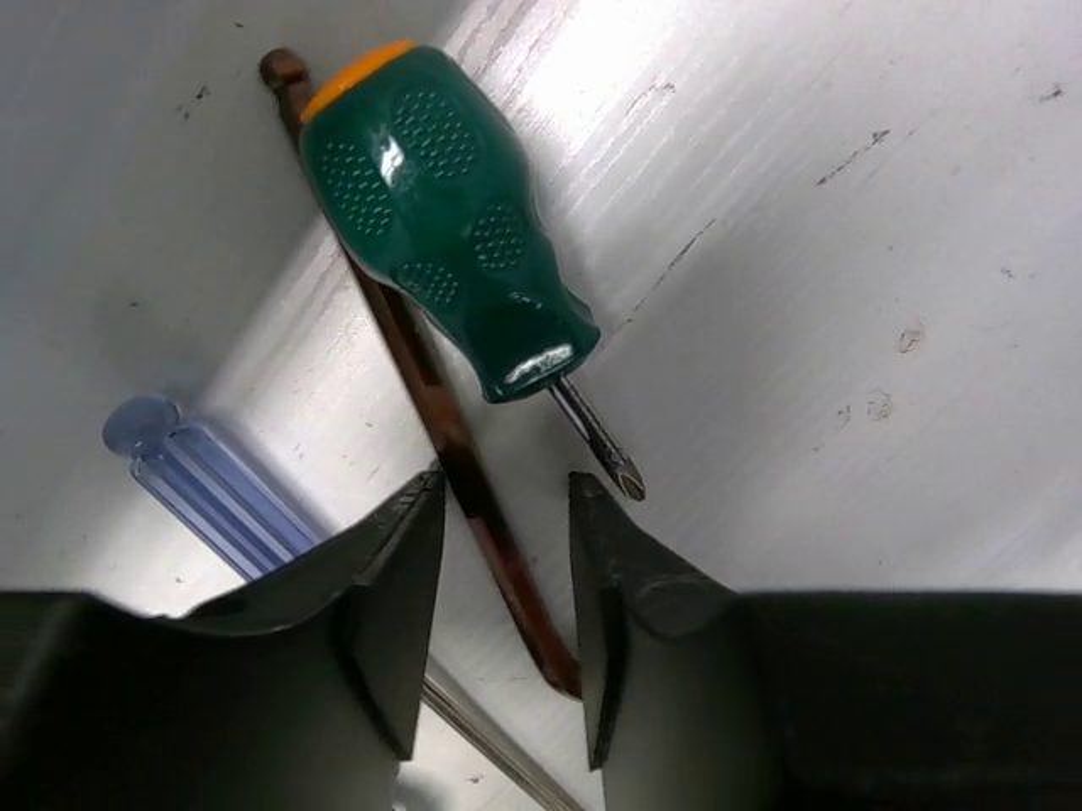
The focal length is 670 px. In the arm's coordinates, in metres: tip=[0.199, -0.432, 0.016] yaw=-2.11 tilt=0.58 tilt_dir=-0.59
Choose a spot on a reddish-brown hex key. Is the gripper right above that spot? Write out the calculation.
Reddish-brown hex key: at (453, 448)
Going straight down, the gripper lands at: (504, 483)
Gap right in the image ≈ -0.011 m
Gap up in the image ≈ 0.009 m
Image right, in the arm's axes = (cos(yaw), sin(yaw)) = (cos(-2.11), sin(-2.11)) = (-0.513, -0.858)
Image up, in the arm's axes = (-sin(yaw), cos(yaw)) = (0.858, -0.513)
Move = gap right × image right + gap up × image up = -0.011 × (-0.513, -0.858) + 0.009 × (0.858, -0.513) = (0.013, 0.005) m
Target = tip + move = (0.199, -0.432) + (0.013, 0.005) = (0.212, -0.427) m
Distance to move = √(0.013² + 0.005²) = 0.014 m
Lined up (within 0.02 m)? 0.014 < 0.02, so yes
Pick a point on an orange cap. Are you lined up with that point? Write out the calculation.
Orange cap: at (359, 78)
Going straight down, the gripper lands at: (504, 483)
Gap right in the image ≈ -0.020 m
Gap up in the image ≈ 0.079 m
Image right, in the arm's axes = (cos(yaw), sin(yaw)) = (cos(-2.11), sin(-2.11)) = (-0.513, -0.858)
Image up, in the arm's axes = (-sin(yaw), cos(yaw)) = (0.858, -0.513)
Move = gap right × image right + gap up × image up = -0.020 × (-0.513, -0.858) + 0.079 × (0.858, -0.513) = (0.078, -0.023) m
Target = tip + move = (0.199, -0.432) + (0.078, -0.023) = (0.277, -0.455) m
Distance to move = √(0.078² + (-0.023)²) = 0.081 m
Lined up (within 0.02 m)? 0.081 ≥ 0.02, so no
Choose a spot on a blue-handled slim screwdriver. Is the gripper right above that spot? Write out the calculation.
Blue-handled slim screwdriver: at (212, 490)
Going straight down, the gripper lands at: (504, 483)
Gap right in the image ≈ -0.063 m
Gap up in the image ≈ 0.002 m
Image right, in the arm's axes = (cos(yaw), sin(yaw)) = (cos(-2.11), sin(-2.11)) = (-0.513, -0.858)
Image up, in the arm's axes = (-sin(yaw), cos(yaw)) = (0.858, -0.513)
Move = gap right × image right + gap up × image up = -0.063 × (-0.513, -0.858) + 0.002 × (0.858, -0.513) = (0.034, 0.053) m
Target = tip + move = (0.199, -0.432) + (0.034, 0.053) = (0.233, -0.379) m
Distance to move = √(0.034² + 0.053²) = 0.063 m
Lined up (within 0.02 m)? 0.063 ≥ 0.02, so no
